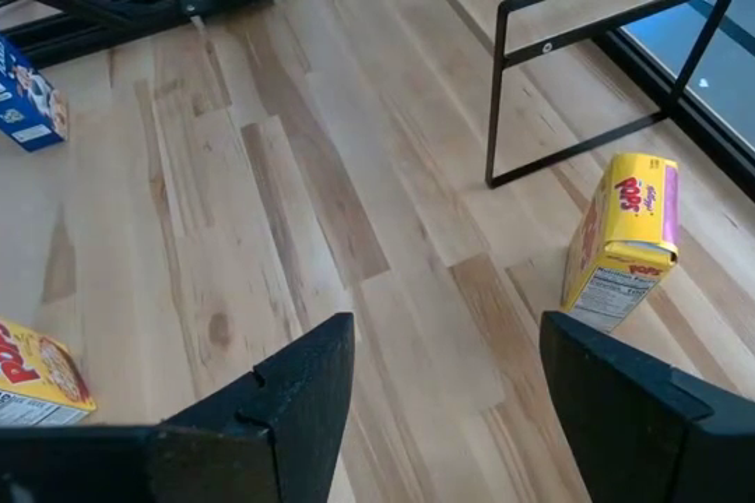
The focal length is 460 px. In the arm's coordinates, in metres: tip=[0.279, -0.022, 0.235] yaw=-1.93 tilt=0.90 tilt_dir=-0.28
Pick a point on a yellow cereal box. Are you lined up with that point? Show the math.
Yellow cereal box: pixel (622, 249)
Going straight down, the gripper lands at: (461, 457)
Error right in the image ≈ 0.097 m
Error up in the image ≈ 0.093 m
Image right, in the arm's axes = (cos(yaw), sin(yaw)) = (cos(-1.93), sin(-1.93)) = (-0.352, -0.936)
Image up, in the arm's axes = (-sin(yaw), cos(yaw)) = (0.936, -0.352)
Move = error right * image right + error up * image up = 0.097 * (-0.352, -0.936) + 0.093 * (0.936, -0.352) = (0.053, -0.124) m
Target = tip + move = (0.279, -0.022) + (0.053, -0.124) = (0.332, -0.146) m
Length of the move = sqrt(0.053^2 + (-0.124)^2) = 0.135 m
Lined up (within 0.02 m)? 0.135 >= 0.02, so no
